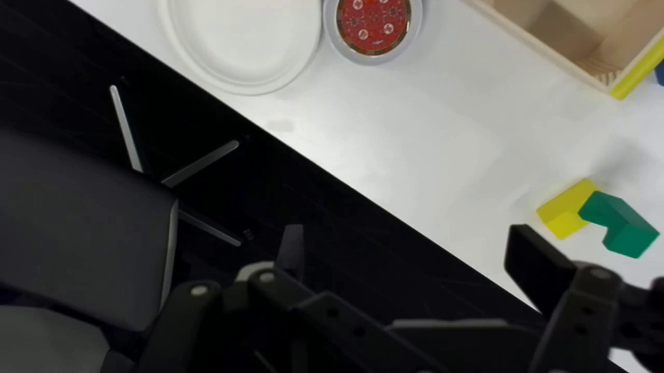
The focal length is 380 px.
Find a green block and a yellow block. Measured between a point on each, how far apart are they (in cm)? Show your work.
Green block: pixel (622, 220), depth ≈ 32.7 cm
Yellow block: pixel (565, 207), depth ≈ 38.8 cm
Difference in the image plane ≈ 1.4 cm
Depth difference = 38.8 − 32.7 = 6.1 cm
Distance = √(difference in the image plane² + depth difference²) = √(1.4² + 6.1²) = 6.3 cm
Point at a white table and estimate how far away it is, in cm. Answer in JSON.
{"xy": [415, 140], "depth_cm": 39.4}
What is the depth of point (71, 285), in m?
0.88
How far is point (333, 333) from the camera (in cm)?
8.4
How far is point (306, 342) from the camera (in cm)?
9.3
